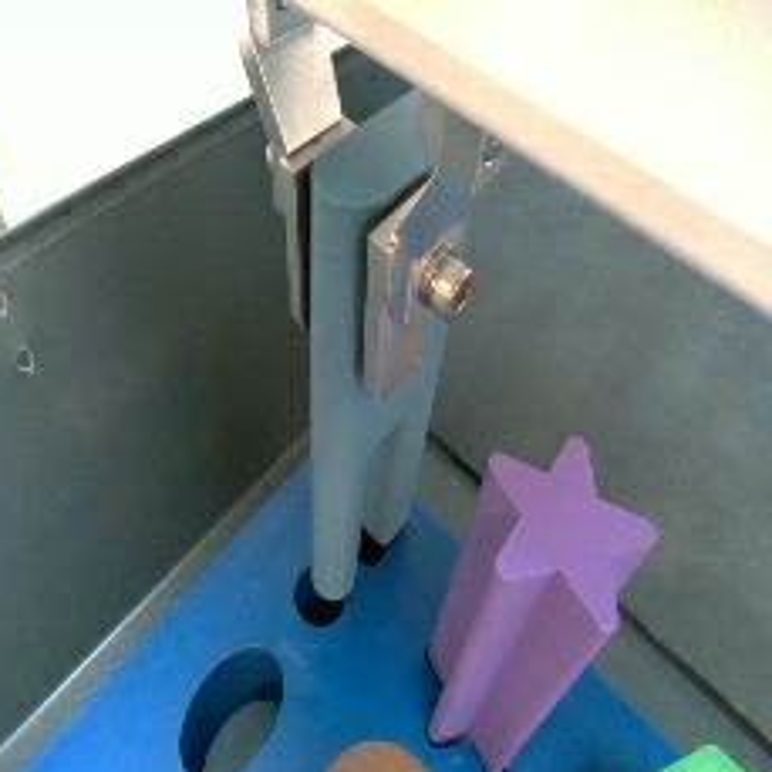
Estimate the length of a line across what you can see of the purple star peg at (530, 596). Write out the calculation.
Real size ~ 10.3 cm
Edge pixels: (467, 741), (589, 463)
Apparent size = sqrt((589 - 467)**2 + (741 - 463)**2) = 304 px
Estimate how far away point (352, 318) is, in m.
0.142
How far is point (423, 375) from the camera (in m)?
0.190
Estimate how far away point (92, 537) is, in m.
0.250
